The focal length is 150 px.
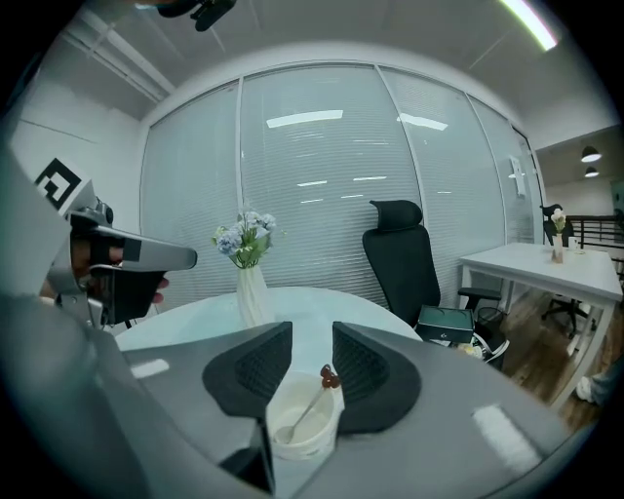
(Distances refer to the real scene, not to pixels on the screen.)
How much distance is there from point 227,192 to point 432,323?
4.095 ft

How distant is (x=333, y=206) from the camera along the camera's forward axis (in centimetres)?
78.6

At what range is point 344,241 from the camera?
31.54 inches

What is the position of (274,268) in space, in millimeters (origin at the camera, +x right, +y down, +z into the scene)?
(-214, 108, 837)

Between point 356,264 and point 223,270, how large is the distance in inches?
31.75

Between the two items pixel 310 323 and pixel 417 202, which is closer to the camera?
pixel 310 323

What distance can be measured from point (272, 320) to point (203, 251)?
2.756 feet

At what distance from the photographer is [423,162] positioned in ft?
2.38

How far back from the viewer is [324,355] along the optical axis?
0.941ft

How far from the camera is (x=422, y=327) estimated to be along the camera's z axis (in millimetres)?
482

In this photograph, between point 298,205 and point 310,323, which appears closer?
point 310,323

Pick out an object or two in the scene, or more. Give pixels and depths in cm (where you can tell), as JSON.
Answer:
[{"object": "chair", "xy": [399, 252], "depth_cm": 63.6}, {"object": "spoon", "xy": [309, 403]}, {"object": "cup", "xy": [303, 434]}, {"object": "vase", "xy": [252, 292], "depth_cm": 27.1}]

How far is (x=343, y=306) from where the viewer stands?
50.8 cm

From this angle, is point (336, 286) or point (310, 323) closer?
point (310, 323)

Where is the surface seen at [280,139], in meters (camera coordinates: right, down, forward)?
(-0.188, -0.664, 0.759)

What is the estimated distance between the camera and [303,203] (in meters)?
0.79

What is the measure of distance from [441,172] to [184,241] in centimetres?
180.1

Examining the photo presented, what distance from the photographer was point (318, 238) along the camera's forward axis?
0.81m
